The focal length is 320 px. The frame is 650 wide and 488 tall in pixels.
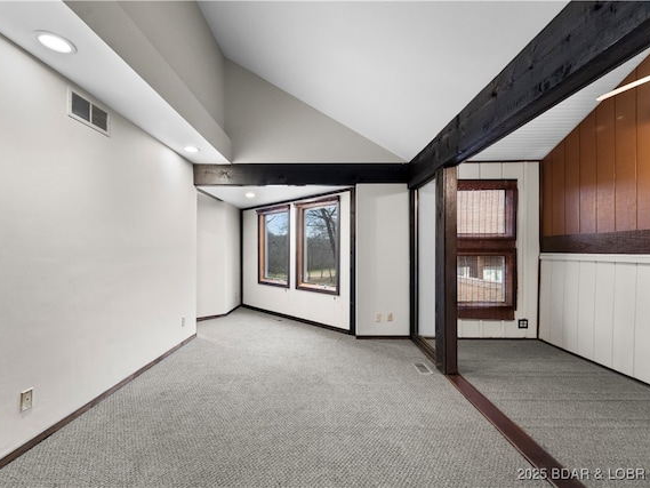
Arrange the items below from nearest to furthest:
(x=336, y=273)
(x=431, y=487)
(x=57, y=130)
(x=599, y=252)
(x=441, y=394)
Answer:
(x=431, y=487) < (x=57, y=130) < (x=441, y=394) < (x=599, y=252) < (x=336, y=273)

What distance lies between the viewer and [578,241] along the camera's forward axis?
3583 millimetres

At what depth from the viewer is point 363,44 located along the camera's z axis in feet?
7.92

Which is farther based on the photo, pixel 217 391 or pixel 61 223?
pixel 217 391

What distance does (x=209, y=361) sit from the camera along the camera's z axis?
10.6 ft

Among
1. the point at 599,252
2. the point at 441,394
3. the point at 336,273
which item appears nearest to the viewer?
the point at 441,394

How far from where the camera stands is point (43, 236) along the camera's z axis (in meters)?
1.89

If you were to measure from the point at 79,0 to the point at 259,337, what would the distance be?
3.58m

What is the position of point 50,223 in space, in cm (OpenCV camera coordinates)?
(-173, -13, 194)

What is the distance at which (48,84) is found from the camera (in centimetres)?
191

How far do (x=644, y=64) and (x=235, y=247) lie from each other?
218 inches

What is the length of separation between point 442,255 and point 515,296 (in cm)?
184

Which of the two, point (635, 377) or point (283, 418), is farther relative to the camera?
point (635, 377)

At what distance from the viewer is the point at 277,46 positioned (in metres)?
3.15

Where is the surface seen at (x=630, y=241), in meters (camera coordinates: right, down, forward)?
(2.81, -0.02, 3.01)

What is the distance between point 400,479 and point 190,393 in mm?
1743

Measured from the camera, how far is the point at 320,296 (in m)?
4.70

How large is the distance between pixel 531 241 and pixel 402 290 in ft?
5.77

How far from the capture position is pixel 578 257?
356 cm

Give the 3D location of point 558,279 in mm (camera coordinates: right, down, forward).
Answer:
(2779, 425, 3873)

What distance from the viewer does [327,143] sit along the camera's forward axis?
4035mm

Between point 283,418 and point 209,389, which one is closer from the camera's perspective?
point 283,418

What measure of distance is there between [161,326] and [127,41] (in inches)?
101
